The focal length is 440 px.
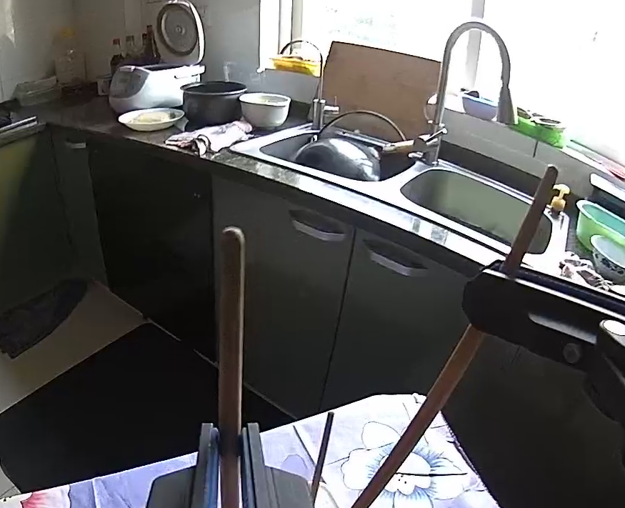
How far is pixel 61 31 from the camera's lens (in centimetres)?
177.1

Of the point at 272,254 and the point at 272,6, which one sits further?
the point at 272,6

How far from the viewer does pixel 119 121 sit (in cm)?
122.9

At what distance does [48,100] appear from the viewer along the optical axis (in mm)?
1727

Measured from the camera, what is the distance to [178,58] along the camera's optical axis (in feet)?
4.955

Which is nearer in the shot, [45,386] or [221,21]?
[45,386]

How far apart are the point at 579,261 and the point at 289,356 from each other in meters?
0.787

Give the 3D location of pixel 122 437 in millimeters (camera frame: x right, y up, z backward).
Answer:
(-581, -563, -1183)

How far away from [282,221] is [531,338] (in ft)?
2.941

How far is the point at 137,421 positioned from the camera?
1.241 meters

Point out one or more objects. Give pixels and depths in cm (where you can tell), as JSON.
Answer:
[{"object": "wooden chopstick", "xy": [231, 328]}, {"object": "purple floral tablecloth", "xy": [410, 478], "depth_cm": 45.5}, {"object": "sink counter", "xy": [446, 199], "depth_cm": 117.1}]

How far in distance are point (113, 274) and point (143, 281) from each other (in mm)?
211

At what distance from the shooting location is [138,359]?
1.476m

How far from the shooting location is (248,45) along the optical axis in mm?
1507

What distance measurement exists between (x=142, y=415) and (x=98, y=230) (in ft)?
2.363

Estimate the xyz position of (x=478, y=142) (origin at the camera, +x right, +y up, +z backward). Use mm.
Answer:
(495, 338, -1211)

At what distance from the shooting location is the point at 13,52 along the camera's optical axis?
63.32 inches

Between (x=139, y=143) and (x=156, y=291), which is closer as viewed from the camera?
(x=139, y=143)
